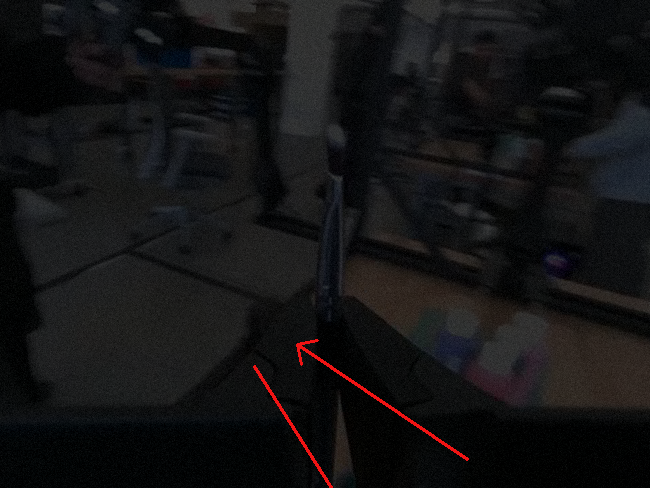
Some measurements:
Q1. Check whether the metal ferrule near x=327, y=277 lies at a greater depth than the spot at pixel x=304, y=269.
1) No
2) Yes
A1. 1)

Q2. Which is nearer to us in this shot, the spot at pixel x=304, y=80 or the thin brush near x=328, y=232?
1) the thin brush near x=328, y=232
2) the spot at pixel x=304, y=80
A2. 1)

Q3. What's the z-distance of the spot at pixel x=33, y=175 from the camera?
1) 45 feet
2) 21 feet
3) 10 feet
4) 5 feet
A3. 3)

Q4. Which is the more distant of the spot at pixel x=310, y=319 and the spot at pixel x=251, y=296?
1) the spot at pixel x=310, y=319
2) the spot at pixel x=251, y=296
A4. 2)

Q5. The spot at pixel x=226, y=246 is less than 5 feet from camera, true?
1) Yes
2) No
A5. 2)

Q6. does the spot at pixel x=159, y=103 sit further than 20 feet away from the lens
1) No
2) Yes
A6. 1)

